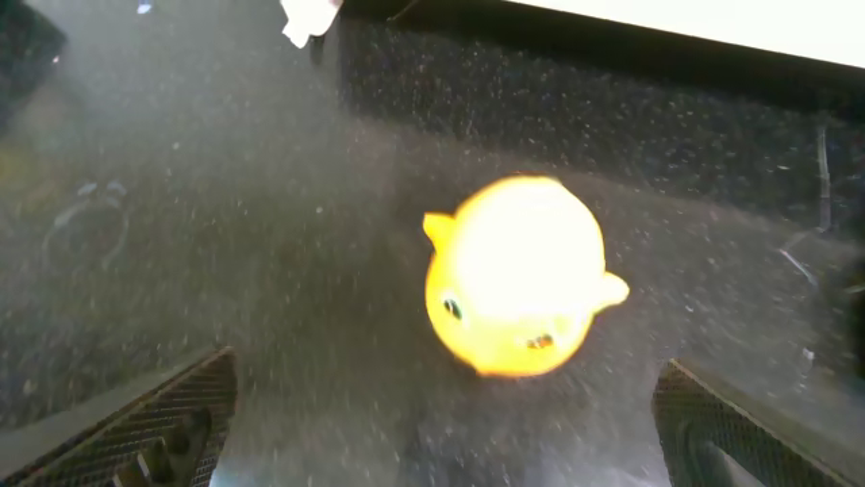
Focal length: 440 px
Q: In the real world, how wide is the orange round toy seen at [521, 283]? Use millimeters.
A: 66 mm
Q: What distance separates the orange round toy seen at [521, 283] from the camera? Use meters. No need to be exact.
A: 0.14 m
